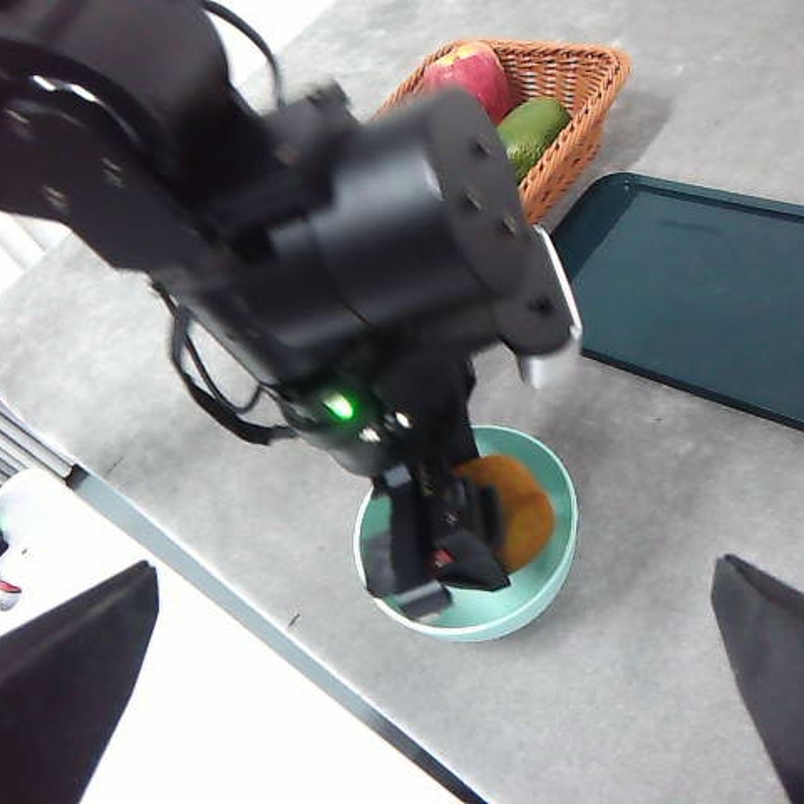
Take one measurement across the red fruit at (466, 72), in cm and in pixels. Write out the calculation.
Physical size ≈ 6.5 cm
Edge pixels: (439, 59), (510, 93)
Apparent size = √((510 − 439)² + (93 − 59)²) = 79 px
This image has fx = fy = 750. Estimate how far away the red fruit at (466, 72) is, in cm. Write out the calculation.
Depth = focal length × physical size / apparent size = 750 × 6.5 / 79 = 61.7 cm
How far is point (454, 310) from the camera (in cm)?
23.2
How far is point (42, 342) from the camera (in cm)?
70.4
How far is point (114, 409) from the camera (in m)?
0.616
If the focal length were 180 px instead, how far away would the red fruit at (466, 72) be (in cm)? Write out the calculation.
Depth = focal length × physical size / apparent size = 180 × 6.5 / 79 = 14.8 cm
